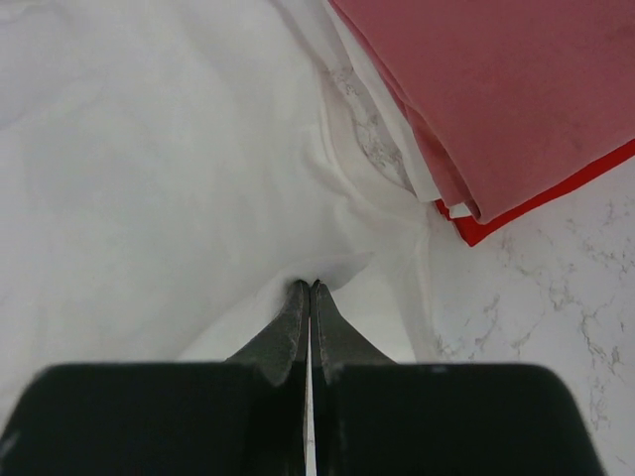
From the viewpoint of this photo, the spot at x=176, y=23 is 32 cm away.
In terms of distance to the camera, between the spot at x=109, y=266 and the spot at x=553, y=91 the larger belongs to the spot at x=109, y=266.
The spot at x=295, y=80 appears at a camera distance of 31 cm.
